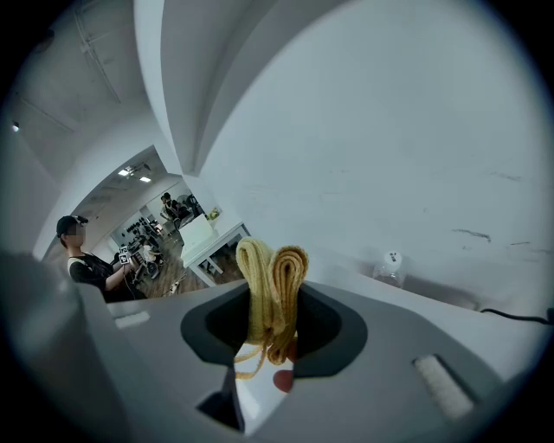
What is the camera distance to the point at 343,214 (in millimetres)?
281

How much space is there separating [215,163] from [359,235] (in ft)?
2.84

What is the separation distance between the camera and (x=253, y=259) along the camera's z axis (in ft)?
0.30

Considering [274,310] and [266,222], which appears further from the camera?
[266,222]

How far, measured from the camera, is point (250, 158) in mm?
433

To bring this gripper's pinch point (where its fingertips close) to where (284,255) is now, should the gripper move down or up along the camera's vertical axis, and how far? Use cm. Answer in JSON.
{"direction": "up", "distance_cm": 2.6}

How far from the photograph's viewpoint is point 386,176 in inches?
6.63

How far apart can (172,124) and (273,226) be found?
68.3 cm

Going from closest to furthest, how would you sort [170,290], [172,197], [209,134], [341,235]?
[341,235] < [209,134] < [170,290] < [172,197]

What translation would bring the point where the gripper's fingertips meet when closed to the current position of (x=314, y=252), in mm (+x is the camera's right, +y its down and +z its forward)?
(148, 76, 369)

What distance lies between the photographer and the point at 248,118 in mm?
315

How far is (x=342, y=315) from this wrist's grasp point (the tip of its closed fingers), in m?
0.07

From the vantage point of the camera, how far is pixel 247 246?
9.6cm

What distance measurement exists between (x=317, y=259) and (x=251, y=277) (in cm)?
45.4

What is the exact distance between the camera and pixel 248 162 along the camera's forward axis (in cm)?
46.1

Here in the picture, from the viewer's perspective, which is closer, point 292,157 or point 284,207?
point 292,157

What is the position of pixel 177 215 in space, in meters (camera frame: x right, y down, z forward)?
(-3.313, -0.102, 3.742)

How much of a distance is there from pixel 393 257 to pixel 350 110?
0.24m

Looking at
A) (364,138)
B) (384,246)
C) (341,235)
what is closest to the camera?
(364,138)

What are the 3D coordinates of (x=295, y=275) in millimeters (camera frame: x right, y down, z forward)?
(13, 41, 89)

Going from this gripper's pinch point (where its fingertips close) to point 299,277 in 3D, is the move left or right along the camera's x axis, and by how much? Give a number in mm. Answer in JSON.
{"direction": "right", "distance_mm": 23}

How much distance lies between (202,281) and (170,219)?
3655 mm

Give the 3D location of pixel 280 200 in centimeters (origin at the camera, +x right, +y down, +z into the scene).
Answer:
(1.2, -6.1, 44.6)

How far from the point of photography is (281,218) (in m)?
0.52

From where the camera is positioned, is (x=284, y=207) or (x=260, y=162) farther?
(x=284, y=207)

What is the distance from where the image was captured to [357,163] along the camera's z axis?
0.20 meters

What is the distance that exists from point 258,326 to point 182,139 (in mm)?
974
